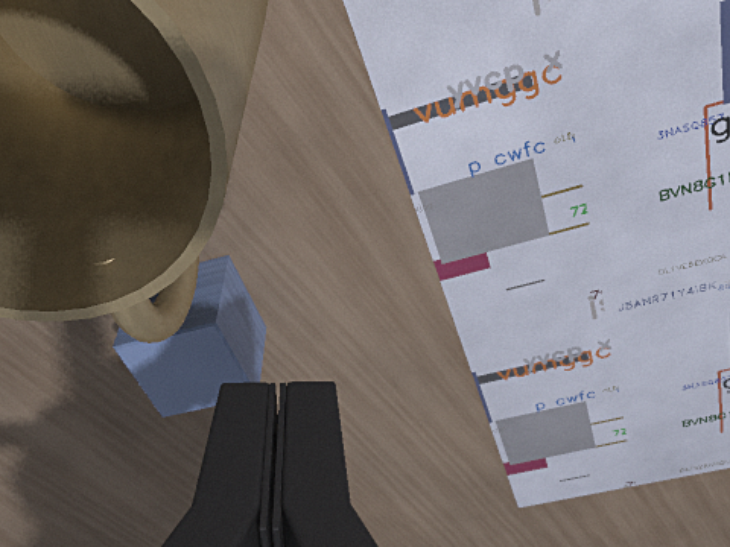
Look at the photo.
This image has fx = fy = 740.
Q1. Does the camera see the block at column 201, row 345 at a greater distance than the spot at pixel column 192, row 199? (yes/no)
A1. yes

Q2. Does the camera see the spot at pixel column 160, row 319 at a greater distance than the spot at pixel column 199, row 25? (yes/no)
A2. yes

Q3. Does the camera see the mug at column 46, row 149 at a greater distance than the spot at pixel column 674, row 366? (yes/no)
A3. no

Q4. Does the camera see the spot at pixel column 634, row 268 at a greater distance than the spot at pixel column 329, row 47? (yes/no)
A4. yes

